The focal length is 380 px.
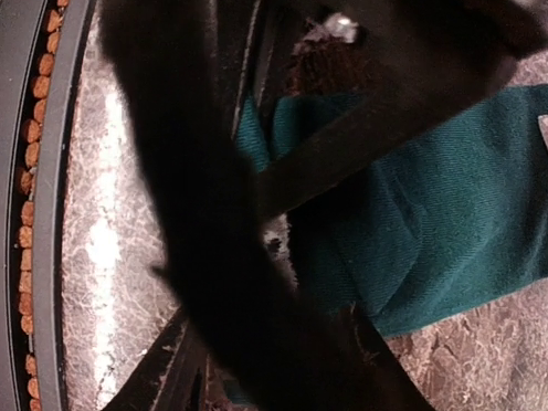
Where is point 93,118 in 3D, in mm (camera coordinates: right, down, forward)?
(-57, -27, 108)

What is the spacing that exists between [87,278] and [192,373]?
56mm

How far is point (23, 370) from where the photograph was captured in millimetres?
105

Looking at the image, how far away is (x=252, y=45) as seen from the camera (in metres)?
0.078

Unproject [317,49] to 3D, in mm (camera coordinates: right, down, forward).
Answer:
(15, -53, 120)

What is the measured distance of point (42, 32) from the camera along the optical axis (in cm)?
10.7

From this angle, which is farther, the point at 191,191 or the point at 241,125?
the point at 191,191

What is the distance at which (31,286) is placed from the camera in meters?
0.103

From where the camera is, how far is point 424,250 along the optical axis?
0.117 metres

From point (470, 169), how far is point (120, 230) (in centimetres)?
11.8

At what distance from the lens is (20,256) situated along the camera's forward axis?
10.7cm

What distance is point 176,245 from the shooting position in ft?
0.366

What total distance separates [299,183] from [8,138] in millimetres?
98

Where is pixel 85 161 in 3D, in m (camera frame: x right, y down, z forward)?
(-0.059, -0.013, 0.107)

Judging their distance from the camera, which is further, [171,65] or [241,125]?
[171,65]

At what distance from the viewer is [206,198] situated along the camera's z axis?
0.106 m

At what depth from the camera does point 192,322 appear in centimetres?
7.3

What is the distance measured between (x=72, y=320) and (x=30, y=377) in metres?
0.035

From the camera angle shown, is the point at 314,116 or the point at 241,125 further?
the point at 314,116

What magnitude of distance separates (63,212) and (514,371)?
18.7 centimetres

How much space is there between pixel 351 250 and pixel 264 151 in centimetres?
4.0
